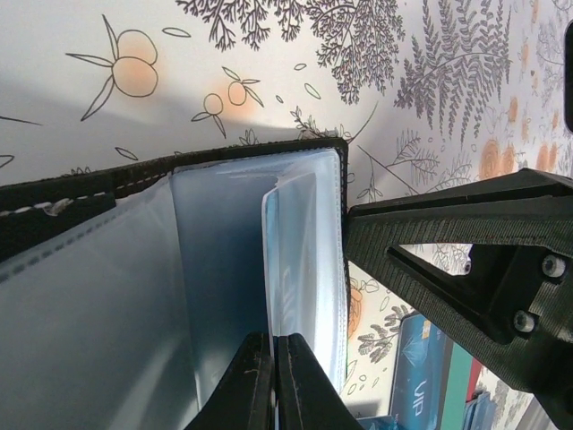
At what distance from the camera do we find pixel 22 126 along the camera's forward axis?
0.07 metres

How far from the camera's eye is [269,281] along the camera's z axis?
9.5 centimetres

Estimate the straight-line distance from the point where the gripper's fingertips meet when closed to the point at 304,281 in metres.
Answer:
0.03

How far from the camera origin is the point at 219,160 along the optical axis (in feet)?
0.35

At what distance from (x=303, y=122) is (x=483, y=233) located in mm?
69

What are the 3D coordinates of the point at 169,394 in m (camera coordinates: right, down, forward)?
(-0.032, 0.050, 0.106)

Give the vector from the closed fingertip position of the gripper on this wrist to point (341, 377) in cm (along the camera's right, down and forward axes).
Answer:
(2.4, 3.0, 6.0)

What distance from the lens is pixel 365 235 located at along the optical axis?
140 millimetres

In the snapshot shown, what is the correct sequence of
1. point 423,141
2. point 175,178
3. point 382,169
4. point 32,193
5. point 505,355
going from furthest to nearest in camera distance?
point 423,141 → point 382,169 → point 505,355 → point 175,178 → point 32,193

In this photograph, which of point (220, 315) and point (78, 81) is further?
point (220, 315)

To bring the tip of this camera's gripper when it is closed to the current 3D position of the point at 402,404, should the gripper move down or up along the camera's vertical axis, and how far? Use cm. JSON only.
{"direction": "down", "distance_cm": 7.1}

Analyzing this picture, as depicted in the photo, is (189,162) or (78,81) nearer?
(78,81)

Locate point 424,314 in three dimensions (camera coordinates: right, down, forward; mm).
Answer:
(50, 36, 143)

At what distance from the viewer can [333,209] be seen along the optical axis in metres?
0.13

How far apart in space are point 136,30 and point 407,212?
0.10 metres

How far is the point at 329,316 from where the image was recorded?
0.14m

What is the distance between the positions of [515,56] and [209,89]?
26.5cm

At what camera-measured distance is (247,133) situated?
114 millimetres

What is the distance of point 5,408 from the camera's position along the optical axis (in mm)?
71

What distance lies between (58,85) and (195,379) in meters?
0.09

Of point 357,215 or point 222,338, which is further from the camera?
point 357,215

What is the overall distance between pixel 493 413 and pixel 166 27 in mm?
420

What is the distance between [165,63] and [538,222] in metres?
0.12

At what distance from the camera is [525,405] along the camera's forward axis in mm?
478

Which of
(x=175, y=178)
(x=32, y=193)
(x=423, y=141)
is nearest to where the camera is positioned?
(x=32, y=193)

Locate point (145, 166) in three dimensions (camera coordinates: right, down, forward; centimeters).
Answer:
(-3.4, -1.2, 9.3)

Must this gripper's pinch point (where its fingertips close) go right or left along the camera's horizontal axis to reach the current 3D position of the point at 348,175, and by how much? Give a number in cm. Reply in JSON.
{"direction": "right", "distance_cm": 2.7}
